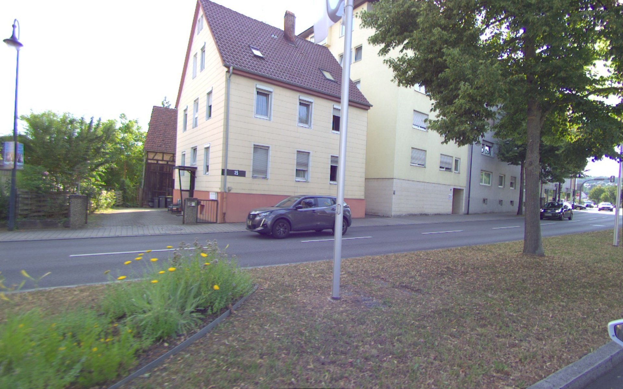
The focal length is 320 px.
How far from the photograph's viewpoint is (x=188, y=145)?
1945 cm

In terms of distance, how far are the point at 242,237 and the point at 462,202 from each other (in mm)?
23445

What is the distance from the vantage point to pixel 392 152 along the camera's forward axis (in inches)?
875

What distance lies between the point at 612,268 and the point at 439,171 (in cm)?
2026

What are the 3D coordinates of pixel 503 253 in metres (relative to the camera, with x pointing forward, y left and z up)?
(7.18, -4.26, -1.23)

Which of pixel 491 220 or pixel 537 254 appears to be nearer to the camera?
pixel 537 254

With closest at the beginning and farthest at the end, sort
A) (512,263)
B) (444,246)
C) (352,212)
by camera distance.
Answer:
(512,263) → (444,246) → (352,212)

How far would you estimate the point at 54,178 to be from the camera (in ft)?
49.3

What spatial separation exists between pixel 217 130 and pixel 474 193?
24509 millimetres

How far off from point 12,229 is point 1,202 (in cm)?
117

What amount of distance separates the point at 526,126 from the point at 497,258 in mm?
2909

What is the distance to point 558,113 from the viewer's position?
777 centimetres

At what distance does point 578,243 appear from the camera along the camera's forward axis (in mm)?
9720

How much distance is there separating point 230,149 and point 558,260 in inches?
508

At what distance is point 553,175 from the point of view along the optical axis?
3787 cm

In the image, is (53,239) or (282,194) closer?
(53,239)

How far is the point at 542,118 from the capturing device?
853 centimetres

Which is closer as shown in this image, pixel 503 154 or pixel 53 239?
pixel 53 239

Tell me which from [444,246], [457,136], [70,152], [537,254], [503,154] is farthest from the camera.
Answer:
[503,154]

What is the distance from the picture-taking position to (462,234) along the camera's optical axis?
12761mm

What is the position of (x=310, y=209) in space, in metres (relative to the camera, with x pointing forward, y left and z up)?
(12.01, 0.13, -0.48)

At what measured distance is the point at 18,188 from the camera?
457 inches

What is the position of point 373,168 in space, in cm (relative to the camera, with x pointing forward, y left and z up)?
(2356, -439, 204)
